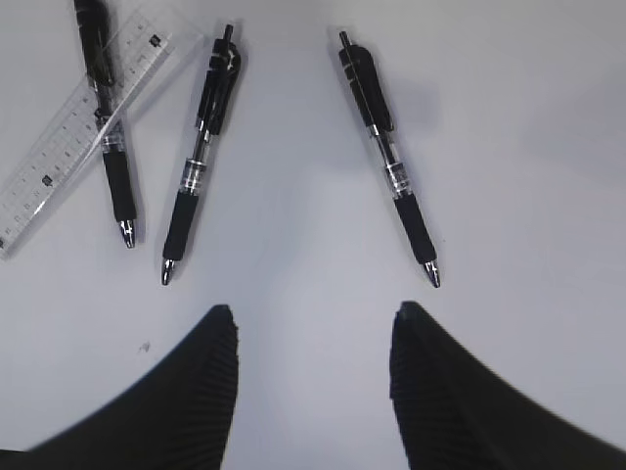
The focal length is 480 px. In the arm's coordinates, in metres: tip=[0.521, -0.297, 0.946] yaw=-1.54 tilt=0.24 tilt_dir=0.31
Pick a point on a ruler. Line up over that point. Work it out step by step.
Ruler: pixel (140, 48)
Spot straight below the gripper: (323, 209)
Gap right in the picture ≈ -0.096 m
Gap up in the picture ≈ 0.086 m
Picture right, in the arm's axes = (cos(yaw), sin(yaw)) = (cos(-1.54), sin(-1.54)) = (0.031, -1.000)
Picture up, in the arm's axes = (-sin(yaw), cos(yaw)) = (1.000, 0.031)
Move = gap right × picture right + gap up × picture up = -0.096 × (0.031, -1.000) + 0.086 × (1.000, 0.031) = (0.083, 0.099) m
Goal = tip + move = (0.521, -0.297) + (0.083, 0.099) = (0.604, -0.198) m
Distance to move = √(0.083² + 0.099²) = 0.129 m
Already lined up (within 0.02 m)? 0.129 ≥ 0.02, so no
